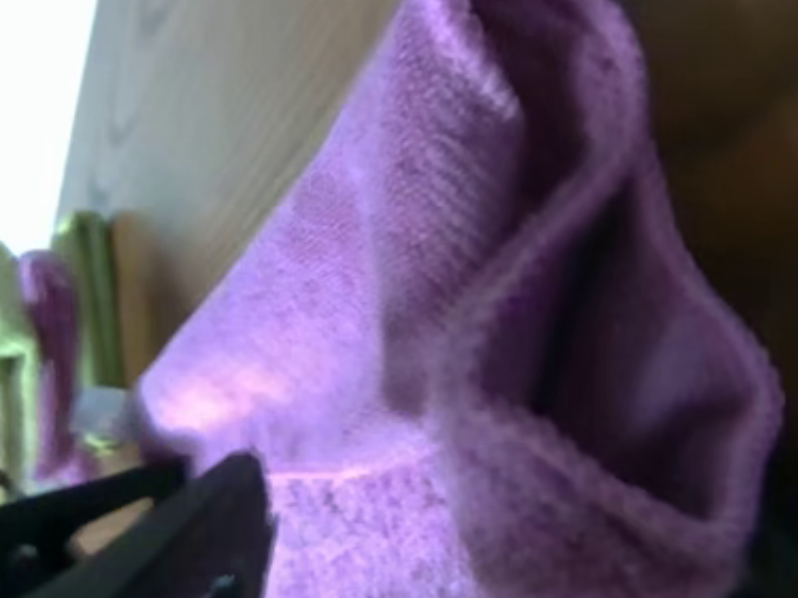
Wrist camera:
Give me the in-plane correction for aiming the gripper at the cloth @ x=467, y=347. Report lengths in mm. 0 mm to the left; 26 mm up.
